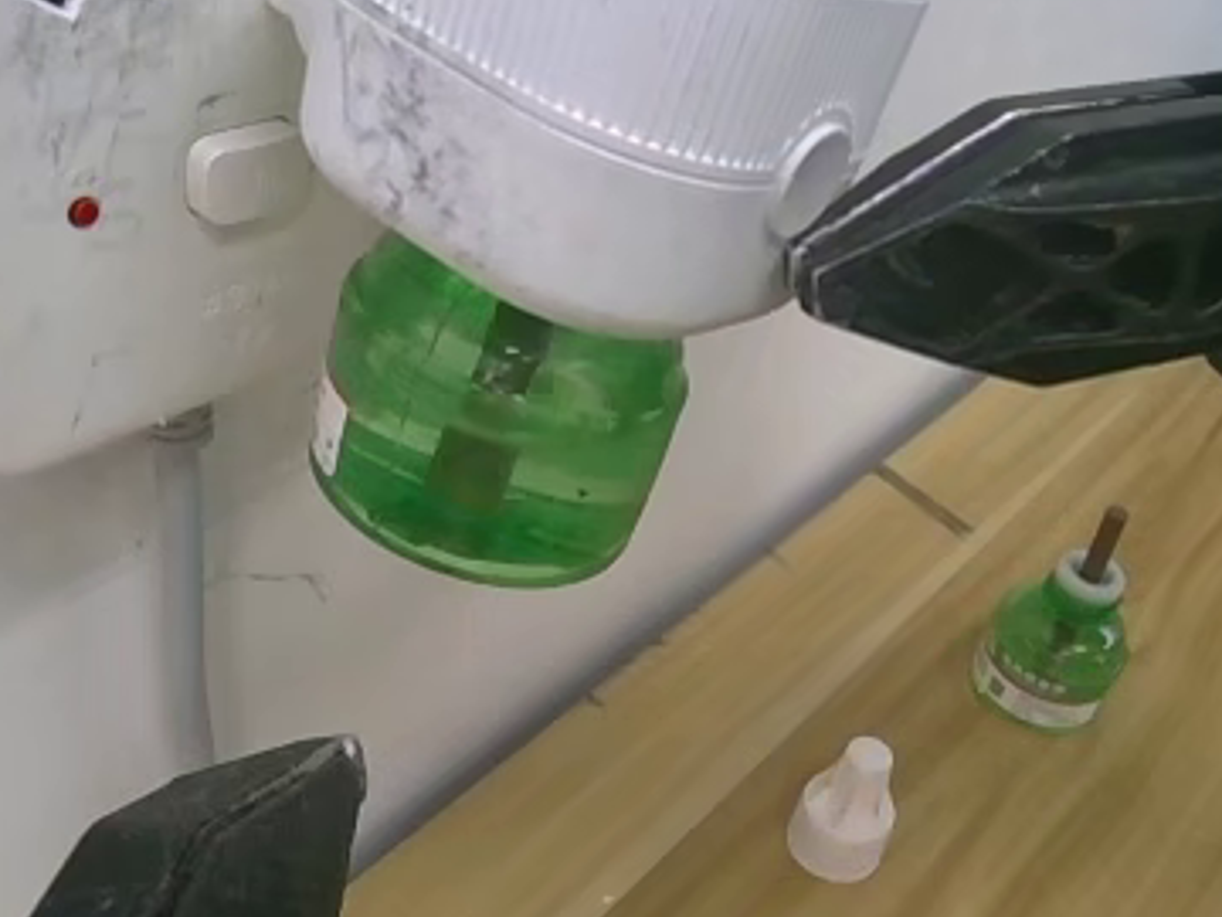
Q1. width of the small white cap?
A1. Roughly 0.025 meters.

Q2. Looking at this picture, how long is the small white cap?
A2. Roughly 0.041 meters.

Q3. The capless green liquid bottle from the small white cap, distance?
A3. Roughly 0.093 meters.

Q4. Can you tell how far the capless green liquid bottle is from the camera?
A4. Roughly 0.392 meters.

